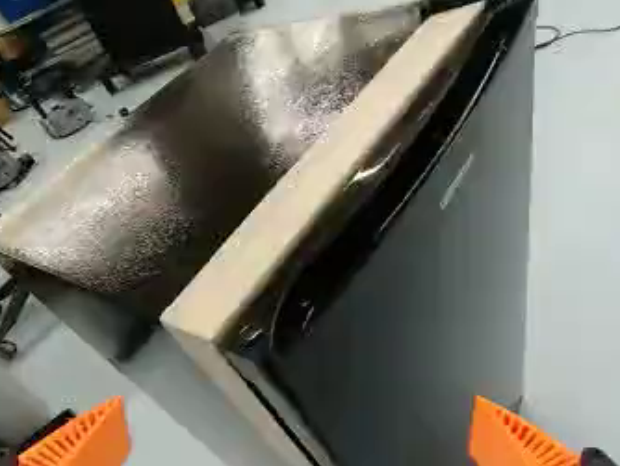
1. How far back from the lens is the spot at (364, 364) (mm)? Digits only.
296
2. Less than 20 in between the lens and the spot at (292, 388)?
yep
